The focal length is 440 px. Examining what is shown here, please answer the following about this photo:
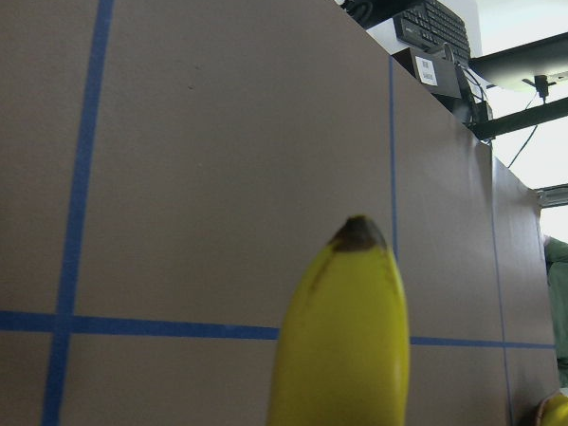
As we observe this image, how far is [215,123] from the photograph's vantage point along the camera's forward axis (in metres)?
0.366

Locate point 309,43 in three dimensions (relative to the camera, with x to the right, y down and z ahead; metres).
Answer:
(0.028, -0.188, 0.488)

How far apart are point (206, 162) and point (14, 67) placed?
0.142 metres

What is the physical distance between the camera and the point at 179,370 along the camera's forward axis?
30.7 centimetres

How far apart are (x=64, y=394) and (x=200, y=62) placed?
0.261m

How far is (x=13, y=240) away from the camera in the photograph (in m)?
0.243

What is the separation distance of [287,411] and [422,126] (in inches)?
24.92

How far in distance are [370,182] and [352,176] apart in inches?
1.59

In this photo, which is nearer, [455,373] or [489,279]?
[455,373]

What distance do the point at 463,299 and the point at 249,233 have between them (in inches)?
18.65

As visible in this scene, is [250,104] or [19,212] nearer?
[19,212]

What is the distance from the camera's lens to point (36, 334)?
0.244m

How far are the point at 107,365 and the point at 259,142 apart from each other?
22.4 cm

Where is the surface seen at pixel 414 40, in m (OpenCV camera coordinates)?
(0.286, -0.377, 0.963)

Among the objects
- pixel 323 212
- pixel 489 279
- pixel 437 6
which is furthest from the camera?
pixel 437 6

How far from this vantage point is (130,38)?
31.8cm

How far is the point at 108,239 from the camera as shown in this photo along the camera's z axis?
284 mm

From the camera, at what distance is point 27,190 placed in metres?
0.252

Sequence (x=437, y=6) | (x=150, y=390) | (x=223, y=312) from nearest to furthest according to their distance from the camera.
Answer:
(x=150, y=390)
(x=223, y=312)
(x=437, y=6)

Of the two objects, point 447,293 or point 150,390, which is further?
point 447,293

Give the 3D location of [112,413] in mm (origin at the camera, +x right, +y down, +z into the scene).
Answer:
(-105, 123, 269)

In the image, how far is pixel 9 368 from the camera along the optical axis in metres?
0.232

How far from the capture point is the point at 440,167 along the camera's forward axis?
0.716 m
